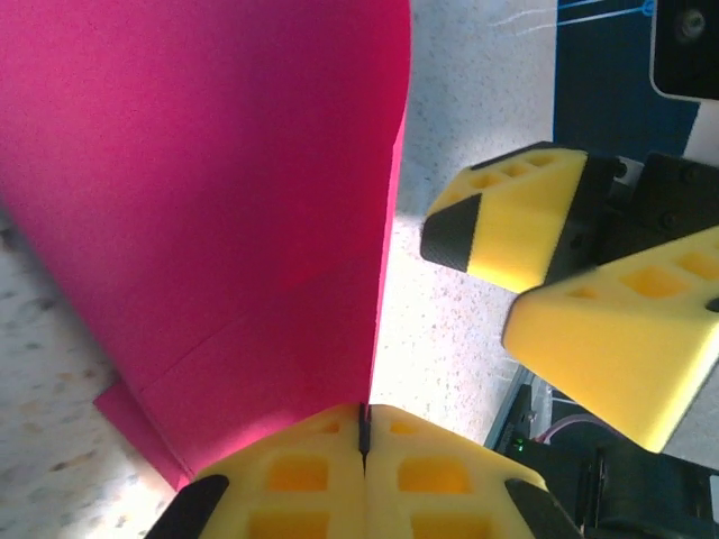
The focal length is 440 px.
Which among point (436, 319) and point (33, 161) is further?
point (436, 319)

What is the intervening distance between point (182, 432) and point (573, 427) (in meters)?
0.43

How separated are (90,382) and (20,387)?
1.1 centimetres

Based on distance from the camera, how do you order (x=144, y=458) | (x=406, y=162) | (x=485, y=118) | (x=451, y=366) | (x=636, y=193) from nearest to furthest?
1. (x=144, y=458)
2. (x=636, y=193)
3. (x=406, y=162)
4. (x=451, y=366)
5. (x=485, y=118)

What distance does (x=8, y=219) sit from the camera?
0.07 meters

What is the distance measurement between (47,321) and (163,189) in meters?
0.03

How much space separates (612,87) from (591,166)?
49.0cm

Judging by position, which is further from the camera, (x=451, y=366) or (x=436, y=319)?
(x=451, y=366)

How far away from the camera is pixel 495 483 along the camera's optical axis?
60 mm

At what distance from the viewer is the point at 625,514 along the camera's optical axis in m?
0.31

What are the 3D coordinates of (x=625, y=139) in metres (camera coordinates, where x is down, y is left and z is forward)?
(-0.163, -0.335, 0.547)

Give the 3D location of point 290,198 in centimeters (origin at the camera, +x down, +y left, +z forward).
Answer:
(-1.8, 1.8, 11.2)

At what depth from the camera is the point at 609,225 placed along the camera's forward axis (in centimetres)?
16.5

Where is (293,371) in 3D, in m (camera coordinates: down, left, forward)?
(0.027, 0.017, 0.114)

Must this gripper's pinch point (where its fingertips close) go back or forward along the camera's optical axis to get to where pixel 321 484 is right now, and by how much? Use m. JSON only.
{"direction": "back", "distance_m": 0.024}

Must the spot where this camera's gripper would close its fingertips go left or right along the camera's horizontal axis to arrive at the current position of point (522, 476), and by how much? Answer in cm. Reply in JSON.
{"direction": "right", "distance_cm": 2.2}

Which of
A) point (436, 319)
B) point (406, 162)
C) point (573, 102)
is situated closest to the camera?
point (406, 162)

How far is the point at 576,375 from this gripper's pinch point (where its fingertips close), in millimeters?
47

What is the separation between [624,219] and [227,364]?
146mm

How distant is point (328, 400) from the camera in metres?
0.12

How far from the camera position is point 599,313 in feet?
0.29

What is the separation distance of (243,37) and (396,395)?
153mm

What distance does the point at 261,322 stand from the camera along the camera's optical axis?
11.0 cm

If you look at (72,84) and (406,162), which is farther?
(406,162)

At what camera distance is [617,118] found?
544mm

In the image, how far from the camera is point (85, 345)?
7.9 cm

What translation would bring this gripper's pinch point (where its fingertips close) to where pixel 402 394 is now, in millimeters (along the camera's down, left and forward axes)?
(24, -19, 110)
